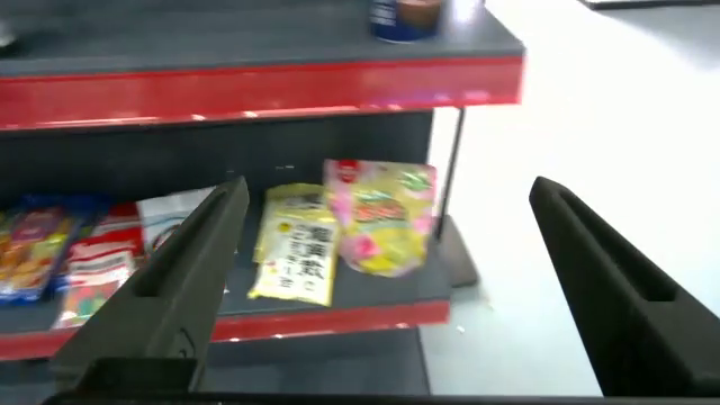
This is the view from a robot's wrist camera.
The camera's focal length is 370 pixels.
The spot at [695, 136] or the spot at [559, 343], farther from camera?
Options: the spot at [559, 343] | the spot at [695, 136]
the spot at [695, 136]
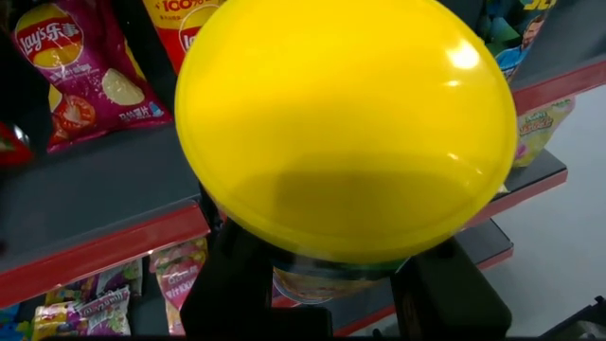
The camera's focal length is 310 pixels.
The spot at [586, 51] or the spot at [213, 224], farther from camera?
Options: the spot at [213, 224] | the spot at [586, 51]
the spot at [586, 51]
